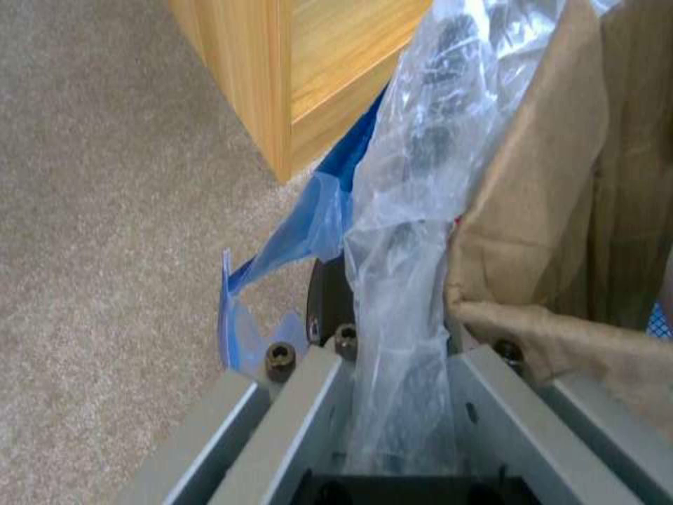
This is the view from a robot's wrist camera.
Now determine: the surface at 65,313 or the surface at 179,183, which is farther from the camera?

surface at 179,183

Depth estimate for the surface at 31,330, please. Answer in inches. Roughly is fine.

16

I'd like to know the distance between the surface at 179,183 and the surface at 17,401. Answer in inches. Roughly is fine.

10

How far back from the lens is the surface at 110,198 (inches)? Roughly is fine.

18

